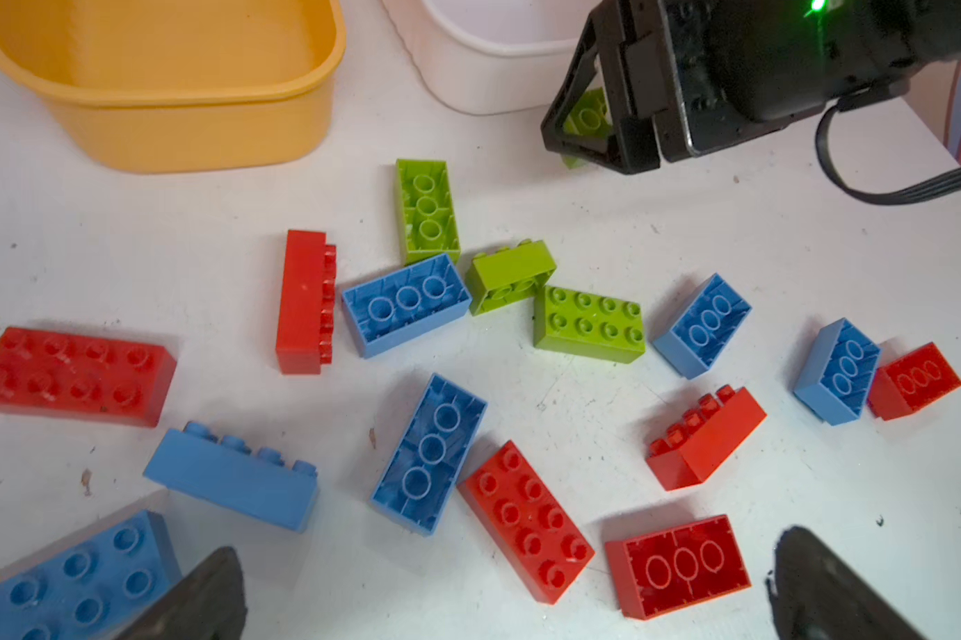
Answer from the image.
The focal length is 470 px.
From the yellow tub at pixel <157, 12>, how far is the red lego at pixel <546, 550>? 39.9cm
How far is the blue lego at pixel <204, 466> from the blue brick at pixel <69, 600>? 5.9cm
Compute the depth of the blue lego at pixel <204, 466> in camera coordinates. 18.9cm
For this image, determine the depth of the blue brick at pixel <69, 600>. 17.2cm
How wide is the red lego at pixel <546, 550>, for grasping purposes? 3.3cm
